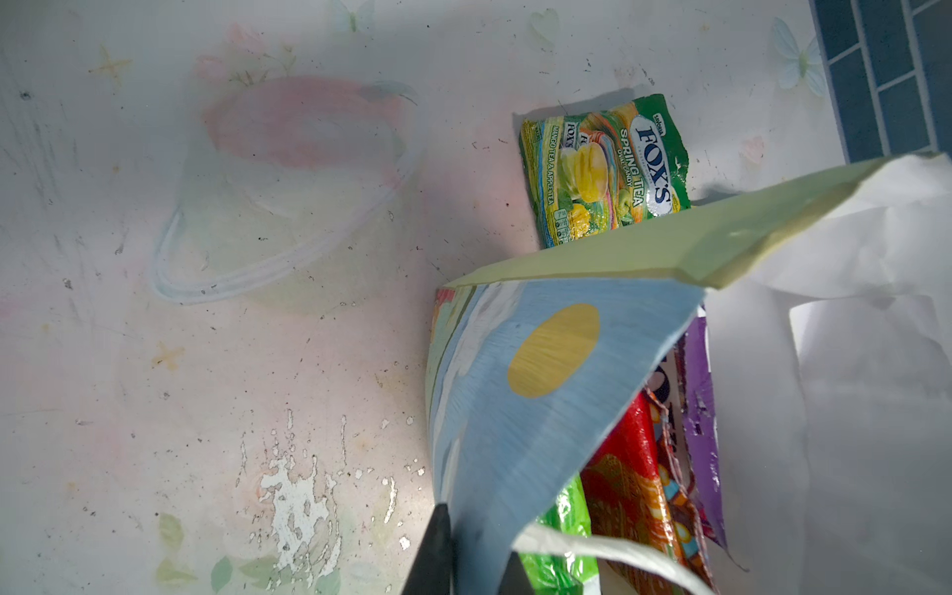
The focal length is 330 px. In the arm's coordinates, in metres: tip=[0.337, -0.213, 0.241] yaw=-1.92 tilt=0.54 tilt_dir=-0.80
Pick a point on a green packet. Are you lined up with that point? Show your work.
Green packet: pixel (603, 162)
Where the gripper would land: (464, 508)
Gap right in the picture ≈ 0.183 m
Gap up in the picture ≈ 0.193 m
Picture right, in the arm's axes = (cos(yaw), sin(yaw)) = (cos(-1.92), sin(-1.92)) = (-0.342, -0.940)
Picture up, in the arm's axes = (-sin(yaw), cos(yaw)) = (0.940, -0.342)
Move = gap right × picture right + gap up × picture up = 0.183 × (-0.342, -0.940) + 0.193 × (0.940, -0.342) = (0.119, -0.238) m
New position = tip + move = (0.337, -0.213) + (0.119, -0.238) = (0.456, -0.451) m
Distance to move = √(0.119² + (-0.238)²) = 0.266 m
Lined up (within 0.02 m)? 0.266 ≥ 0.02, so no
